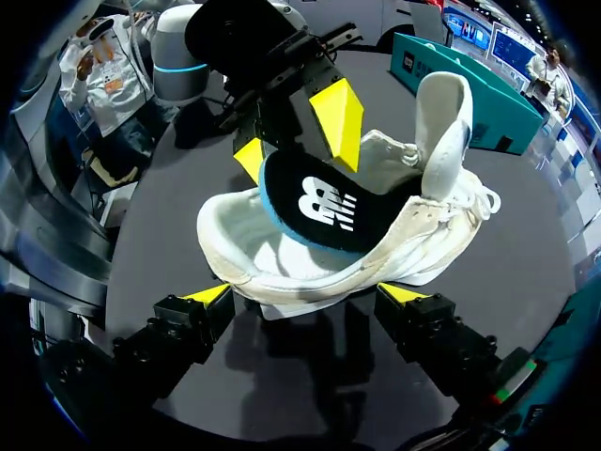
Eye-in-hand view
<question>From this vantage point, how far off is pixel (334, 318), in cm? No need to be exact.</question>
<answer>about 17 cm</answer>
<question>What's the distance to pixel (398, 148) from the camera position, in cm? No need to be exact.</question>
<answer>about 11 cm</answer>
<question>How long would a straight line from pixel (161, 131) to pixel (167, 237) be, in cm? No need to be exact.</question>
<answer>about 37 cm</answer>
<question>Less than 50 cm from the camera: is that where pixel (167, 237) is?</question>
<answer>yes</answer>
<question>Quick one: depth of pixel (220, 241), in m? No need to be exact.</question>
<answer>about 0.09 m</answer>
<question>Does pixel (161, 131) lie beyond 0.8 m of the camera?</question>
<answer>no</answer>
